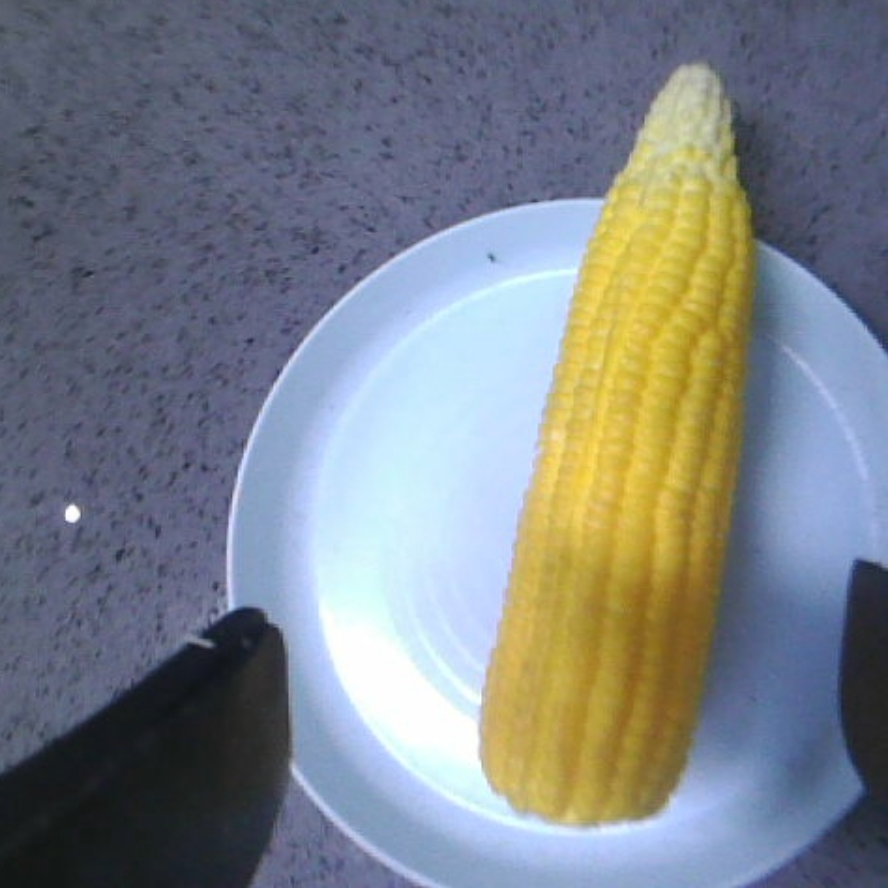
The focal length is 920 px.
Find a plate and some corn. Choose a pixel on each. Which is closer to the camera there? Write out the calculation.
Plate: pixel (390, 452), depth ≈ 26.3 cm
Corn: pixel (592, 686), depth ≈ 20.3 cm
Compare the depths: 20.3 < 26.3
Closer: corn
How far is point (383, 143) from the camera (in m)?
0.284
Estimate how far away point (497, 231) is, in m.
0.257
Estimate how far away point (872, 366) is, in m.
0.232
